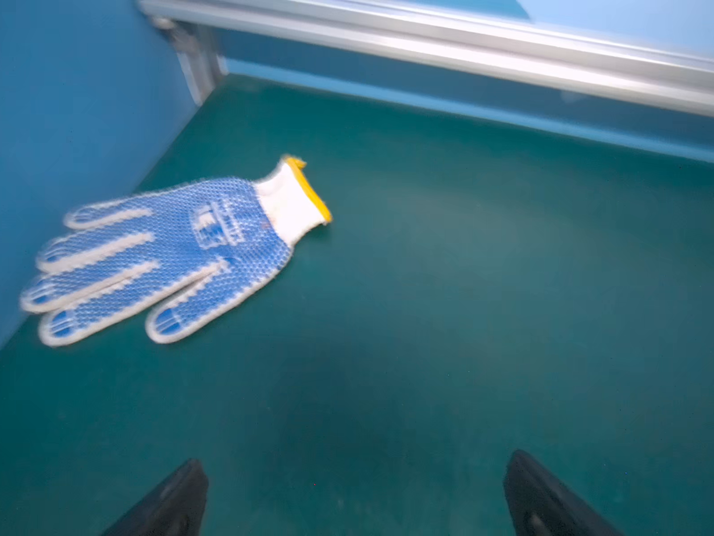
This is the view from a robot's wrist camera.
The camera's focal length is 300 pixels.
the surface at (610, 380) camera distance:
0.201 m
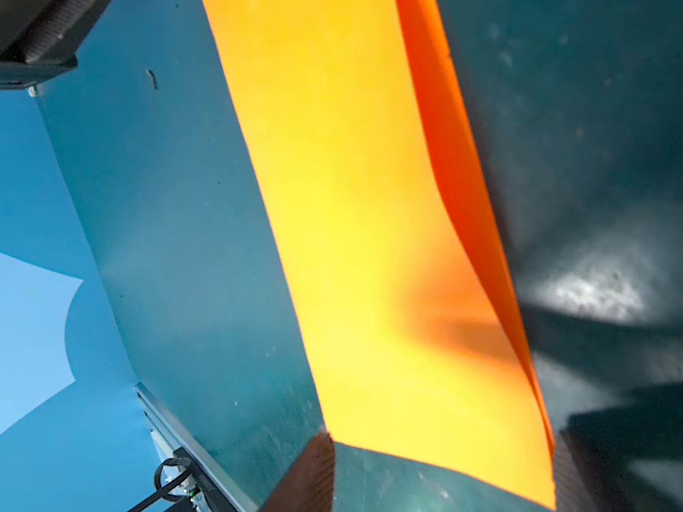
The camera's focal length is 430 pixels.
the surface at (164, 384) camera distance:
0.520 m
